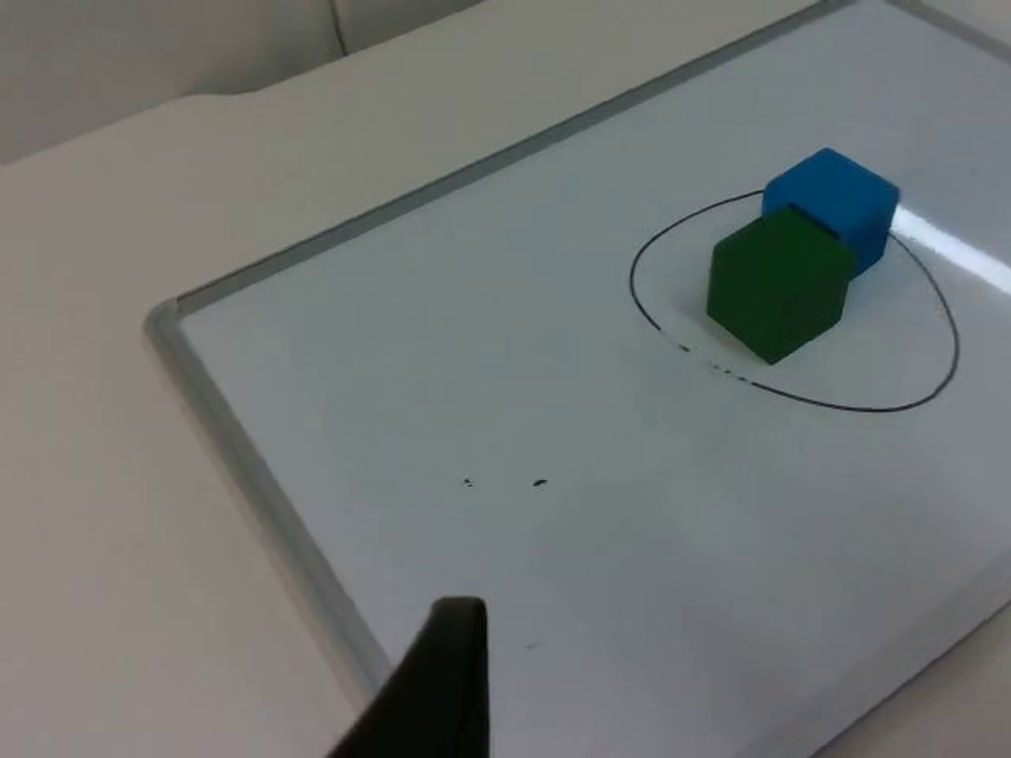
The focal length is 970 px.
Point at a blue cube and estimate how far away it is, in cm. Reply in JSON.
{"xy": [830, 188], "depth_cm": 50.2}
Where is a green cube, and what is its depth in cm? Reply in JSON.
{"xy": [781, 272], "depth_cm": 46.8}
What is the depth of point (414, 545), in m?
0.446
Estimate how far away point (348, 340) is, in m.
0.534
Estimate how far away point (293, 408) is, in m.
0.506
